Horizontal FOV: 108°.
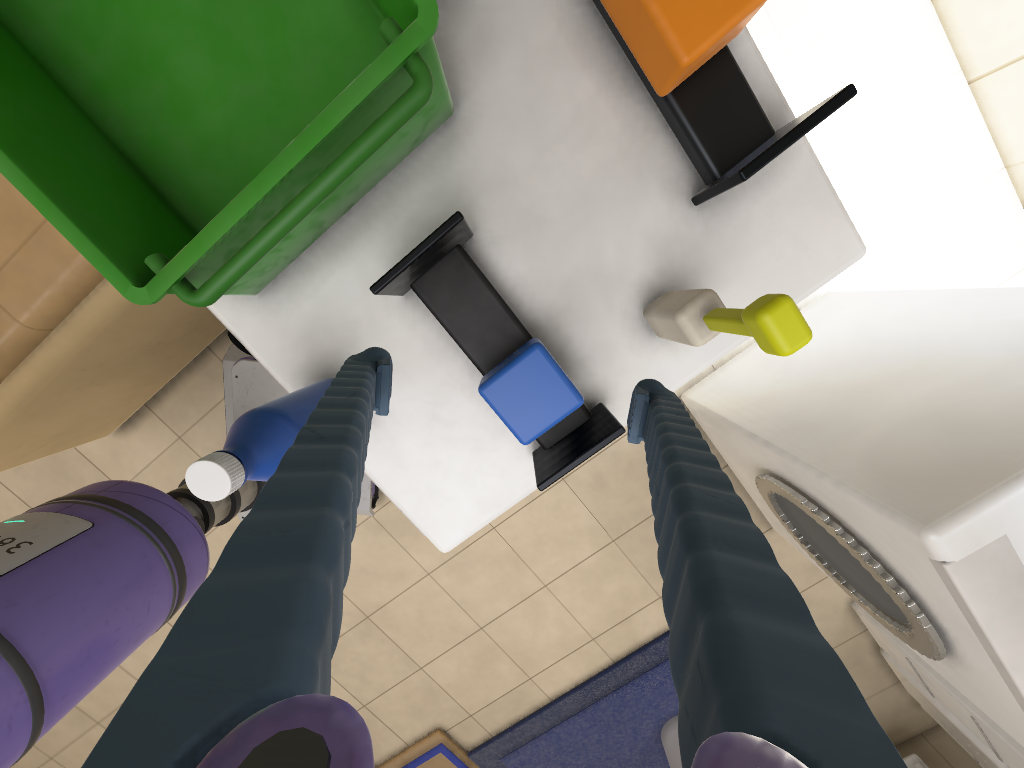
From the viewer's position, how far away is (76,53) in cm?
40.9

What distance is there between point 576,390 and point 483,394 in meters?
0.103

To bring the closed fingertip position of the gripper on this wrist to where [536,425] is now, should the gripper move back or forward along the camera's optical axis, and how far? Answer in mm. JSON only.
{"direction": "forward", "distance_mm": 113}

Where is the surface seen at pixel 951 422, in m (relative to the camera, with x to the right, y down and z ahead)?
(0.788, 0.069, 0.661)

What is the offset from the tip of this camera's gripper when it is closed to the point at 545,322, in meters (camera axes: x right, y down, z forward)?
(0.044, -0.086, 0.176)

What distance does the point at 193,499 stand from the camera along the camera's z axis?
810mm

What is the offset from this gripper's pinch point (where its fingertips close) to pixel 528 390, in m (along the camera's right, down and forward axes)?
(0.018, 0.001, 0.104)

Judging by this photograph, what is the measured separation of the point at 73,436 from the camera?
1.183 meters

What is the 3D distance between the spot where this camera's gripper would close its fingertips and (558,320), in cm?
20.6

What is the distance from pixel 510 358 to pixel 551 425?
89mm

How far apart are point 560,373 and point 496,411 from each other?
0.083 m

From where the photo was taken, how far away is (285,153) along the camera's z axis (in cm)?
30.1

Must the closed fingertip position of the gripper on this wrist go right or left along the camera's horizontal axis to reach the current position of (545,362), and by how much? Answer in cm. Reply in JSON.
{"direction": "right", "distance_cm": 3.6}

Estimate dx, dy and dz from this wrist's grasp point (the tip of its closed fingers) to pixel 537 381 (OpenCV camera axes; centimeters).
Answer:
(2.8, -0.9, 10.1)

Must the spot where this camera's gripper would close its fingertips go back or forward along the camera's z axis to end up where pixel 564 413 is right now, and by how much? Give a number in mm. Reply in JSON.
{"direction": "forward", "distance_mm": 110}

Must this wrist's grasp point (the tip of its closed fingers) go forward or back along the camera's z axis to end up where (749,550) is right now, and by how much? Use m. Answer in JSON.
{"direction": "back", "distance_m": 0.209}

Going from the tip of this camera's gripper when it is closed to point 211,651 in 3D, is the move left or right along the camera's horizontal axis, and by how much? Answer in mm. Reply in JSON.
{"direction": "left", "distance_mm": 43}

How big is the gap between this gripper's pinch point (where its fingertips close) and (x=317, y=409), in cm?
16.7

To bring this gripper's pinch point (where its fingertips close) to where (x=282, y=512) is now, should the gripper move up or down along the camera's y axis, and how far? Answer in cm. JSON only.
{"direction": "down", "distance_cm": 2.4}

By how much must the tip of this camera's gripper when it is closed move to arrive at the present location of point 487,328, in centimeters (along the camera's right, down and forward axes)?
(-3.0, -7.4, 14.8)
